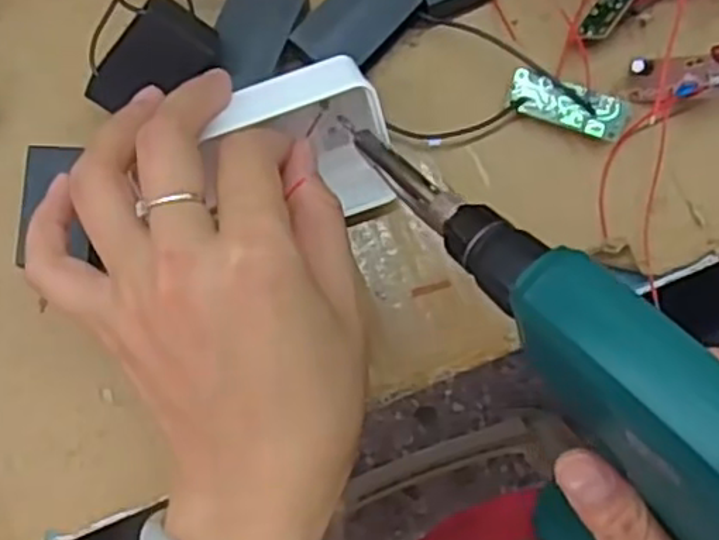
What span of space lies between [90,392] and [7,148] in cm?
10.6

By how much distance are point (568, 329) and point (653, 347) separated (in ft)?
0.069

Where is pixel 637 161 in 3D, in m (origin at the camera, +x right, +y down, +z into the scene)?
(0.107, -0.042, 0.331)

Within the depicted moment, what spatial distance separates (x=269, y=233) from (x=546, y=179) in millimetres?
140

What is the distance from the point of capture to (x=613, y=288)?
220 millimetres

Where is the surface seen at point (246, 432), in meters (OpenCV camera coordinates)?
(-0.034, 0.048, 0.250)

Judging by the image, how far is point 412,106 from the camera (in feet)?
1.128

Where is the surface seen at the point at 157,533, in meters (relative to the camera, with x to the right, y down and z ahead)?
(-0.066, 0.086, 0.275)

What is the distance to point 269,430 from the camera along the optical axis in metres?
0.249

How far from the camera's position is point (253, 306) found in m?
0.242

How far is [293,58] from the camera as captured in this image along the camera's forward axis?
330 mm

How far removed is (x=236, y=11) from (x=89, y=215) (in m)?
0.115

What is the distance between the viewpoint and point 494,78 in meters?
0.340

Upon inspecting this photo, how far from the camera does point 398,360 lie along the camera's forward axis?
1.087ft

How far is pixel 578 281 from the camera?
0.734 feet

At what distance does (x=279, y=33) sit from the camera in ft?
1.084
